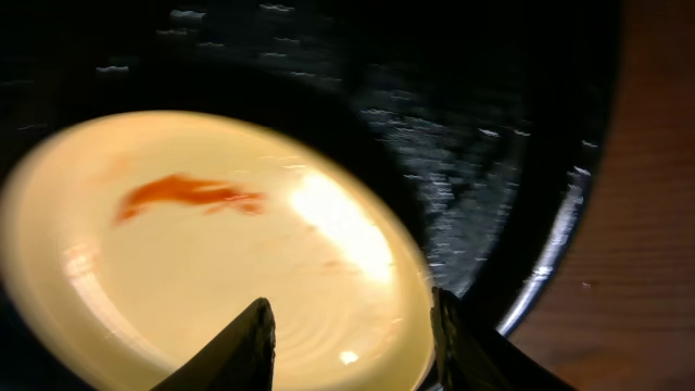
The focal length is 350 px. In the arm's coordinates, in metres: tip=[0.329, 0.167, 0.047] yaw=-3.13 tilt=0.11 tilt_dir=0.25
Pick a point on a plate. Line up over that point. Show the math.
Plate: at (179, 215)
Going straight down, the gripper lands at: (358, 224)
Offset right in the picture ≈ -0.075 m
Offset up in the picture ≈ 0.000 m
Picture right, in the arm's axes = (cos(yaw), sin(yaw)) = (cos(-3.13), sin(-3.13)) = (-1.000, -0.012)
Picture up, in the arm's axes = (-sin(yaw), cos(yaw)) = (0.012, -1.000)
Move = offset right × picture right + offset up × picture up = -0.075 × (-1.000, -0.012) + 0.000 × (0.012, -1.000) = (0.075, 0.001) m
Target = tip + move = (0.329, 0.167) + (0.075, 0.001) = (0.404, 0.168) m
Length of the move = √(0.075² + 0.001²) = 0.075 m
Lined up to begin with (within 0.02 m)? 0.075 ≥ 0.02, so no
